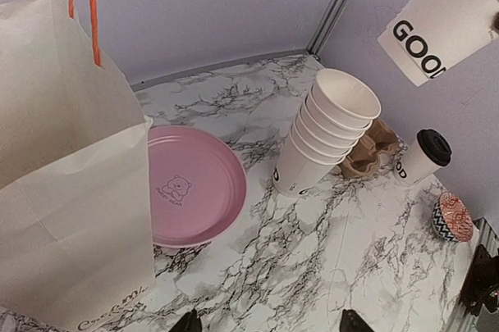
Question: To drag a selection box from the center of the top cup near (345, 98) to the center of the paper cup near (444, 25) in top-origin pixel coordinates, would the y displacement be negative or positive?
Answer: Negative

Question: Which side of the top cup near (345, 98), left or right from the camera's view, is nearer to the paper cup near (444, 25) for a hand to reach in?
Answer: Right

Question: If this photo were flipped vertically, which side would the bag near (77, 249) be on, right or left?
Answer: Left

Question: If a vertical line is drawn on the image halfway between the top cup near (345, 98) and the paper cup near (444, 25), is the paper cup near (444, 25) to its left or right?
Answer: Right

